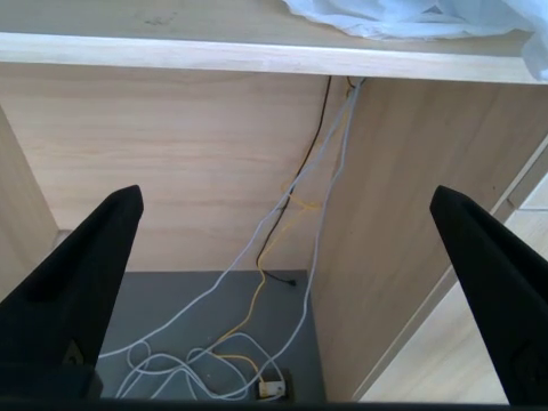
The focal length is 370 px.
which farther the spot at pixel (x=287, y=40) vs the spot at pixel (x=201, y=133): the spot at pixel (x=201, y=133)
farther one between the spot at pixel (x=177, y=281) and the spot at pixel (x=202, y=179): the spot at pixel (x=177, y=281)
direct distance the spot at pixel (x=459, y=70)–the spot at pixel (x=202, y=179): 30 inches
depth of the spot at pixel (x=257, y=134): 34 inches
